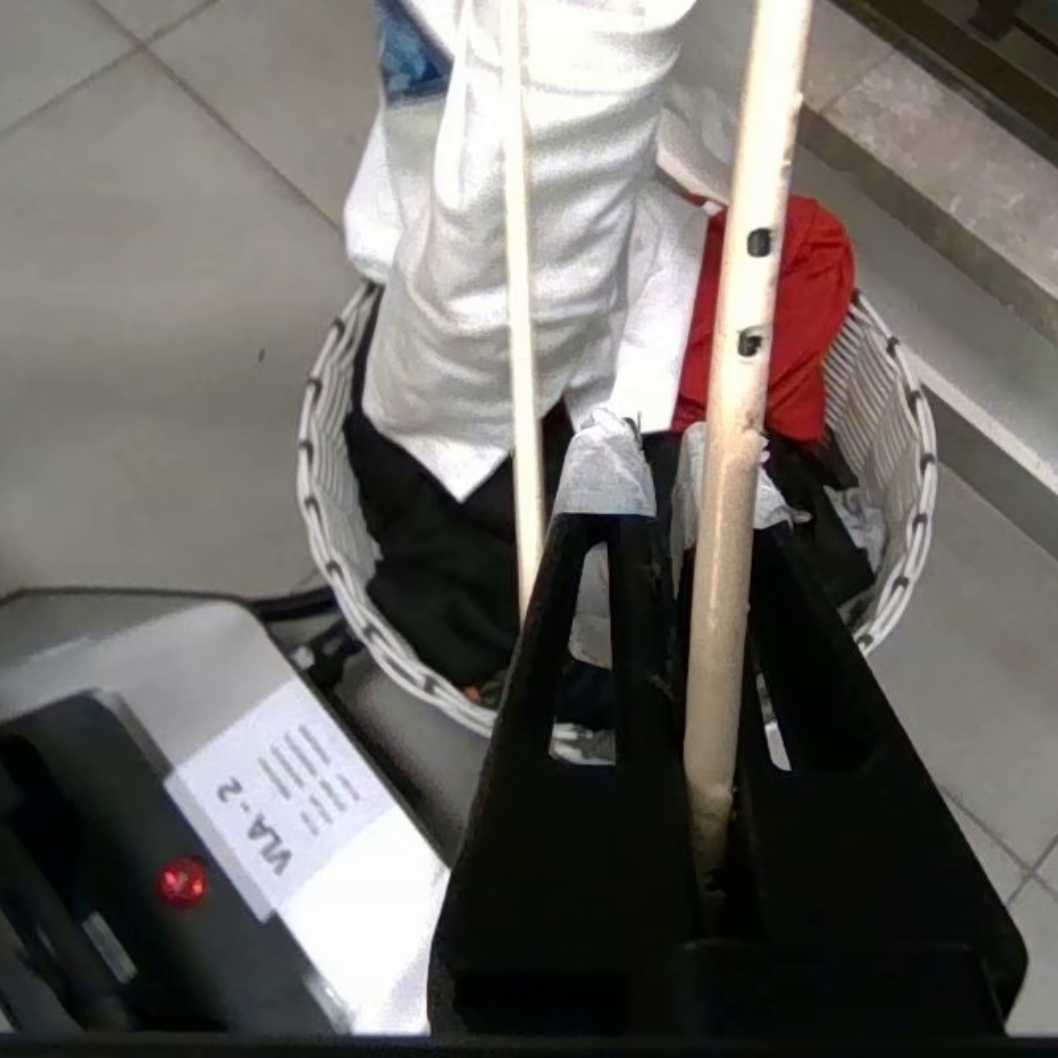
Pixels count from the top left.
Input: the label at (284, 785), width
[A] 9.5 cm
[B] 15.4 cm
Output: A
